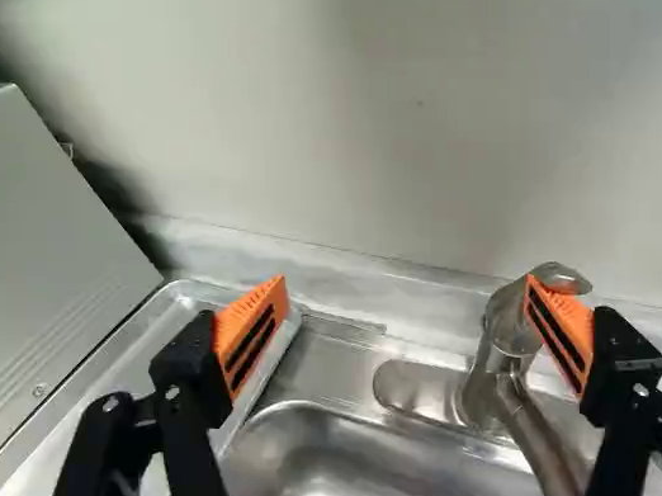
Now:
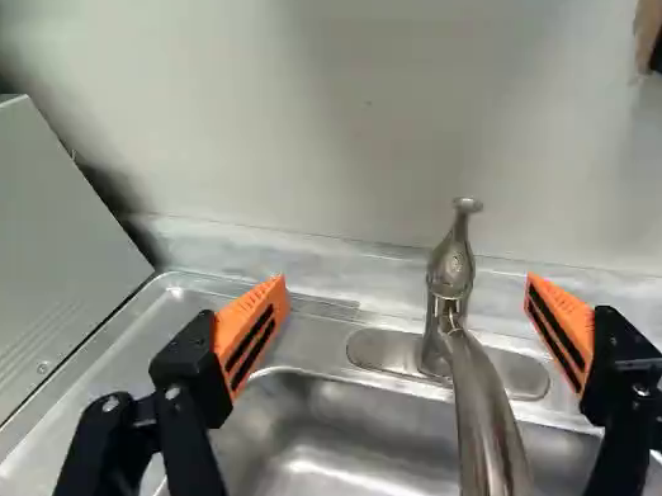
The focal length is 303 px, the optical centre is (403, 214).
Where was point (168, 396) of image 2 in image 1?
on the gripper
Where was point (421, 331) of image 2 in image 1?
[462, 369]
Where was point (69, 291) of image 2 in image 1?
[66, 305]
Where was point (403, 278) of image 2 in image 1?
[439, 305]
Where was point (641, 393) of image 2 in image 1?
on the gripper
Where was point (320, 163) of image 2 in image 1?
[351, 171]
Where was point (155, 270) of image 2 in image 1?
[164, 279]
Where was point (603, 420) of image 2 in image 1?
on the gripper
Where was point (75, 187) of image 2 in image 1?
[72, 189]
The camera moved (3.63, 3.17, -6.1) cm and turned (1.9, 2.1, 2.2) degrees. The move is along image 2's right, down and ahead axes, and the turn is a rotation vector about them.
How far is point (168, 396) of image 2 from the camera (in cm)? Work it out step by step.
Same point in image 1: it moves with the camera, so can't triangulate
Estimated depth ≈ 10.1 cm
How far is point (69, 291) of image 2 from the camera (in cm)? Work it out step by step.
Same point in image 1: (66, 305)
Lens distortion: too large to triangulate
Estimated depth ≈ 38.0 cm
